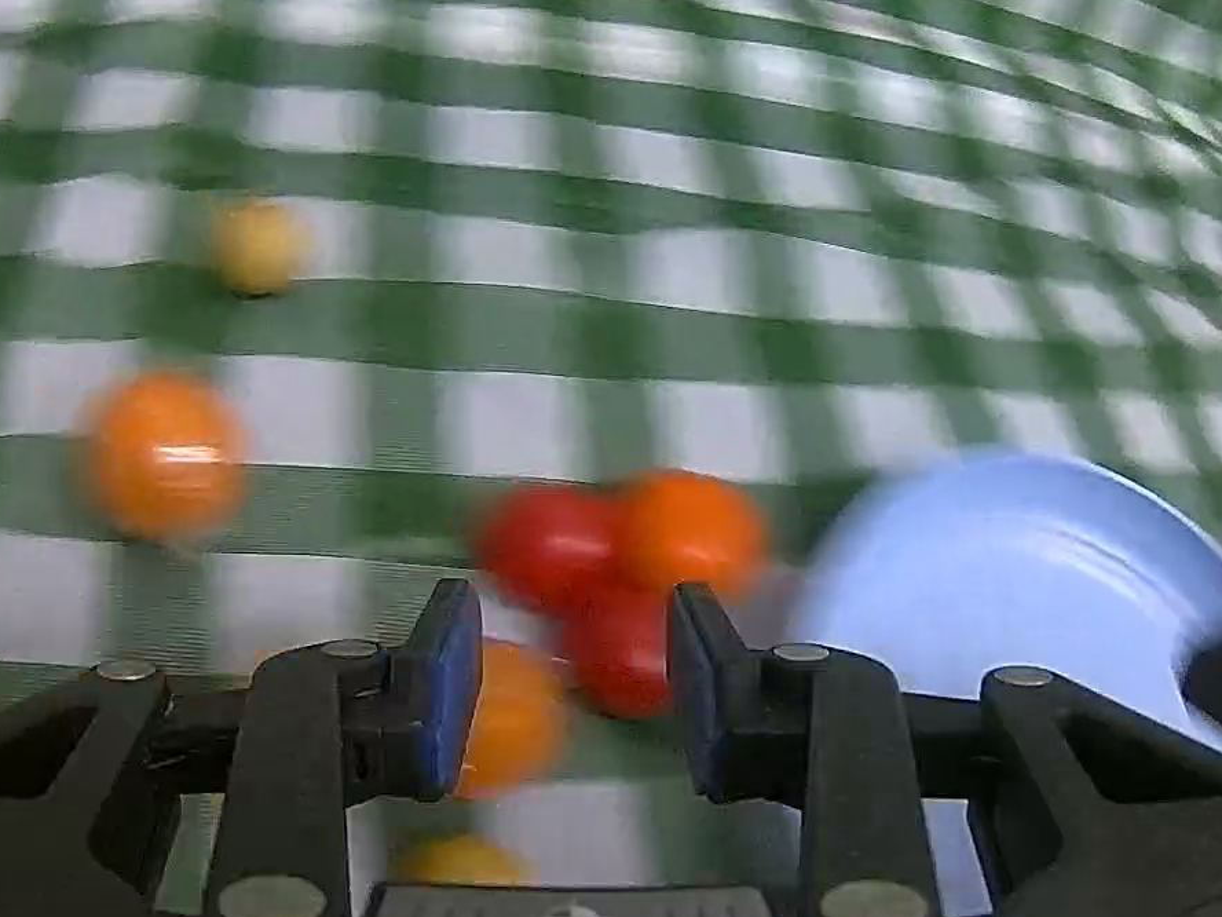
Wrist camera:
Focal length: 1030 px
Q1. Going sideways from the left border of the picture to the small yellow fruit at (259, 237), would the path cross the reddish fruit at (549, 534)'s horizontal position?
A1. no

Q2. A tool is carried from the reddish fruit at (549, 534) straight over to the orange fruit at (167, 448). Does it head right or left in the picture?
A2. left

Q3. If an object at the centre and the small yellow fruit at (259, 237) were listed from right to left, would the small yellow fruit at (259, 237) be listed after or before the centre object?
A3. after

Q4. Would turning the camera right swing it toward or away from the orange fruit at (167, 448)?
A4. away from

